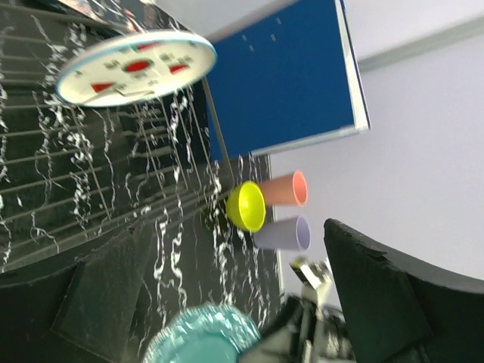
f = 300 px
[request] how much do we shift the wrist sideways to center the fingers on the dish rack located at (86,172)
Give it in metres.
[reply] I'd say 0.224 metres left.
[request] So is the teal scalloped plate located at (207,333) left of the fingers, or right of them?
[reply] I'm going with left.
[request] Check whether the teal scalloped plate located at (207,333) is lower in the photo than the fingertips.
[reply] Yes.
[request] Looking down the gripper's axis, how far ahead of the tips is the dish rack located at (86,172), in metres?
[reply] About 0.202 metres, forward only.
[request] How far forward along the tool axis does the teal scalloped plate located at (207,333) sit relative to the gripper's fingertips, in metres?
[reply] 0.020 metres ahead.
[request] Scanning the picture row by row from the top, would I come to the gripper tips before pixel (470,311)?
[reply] Yes.
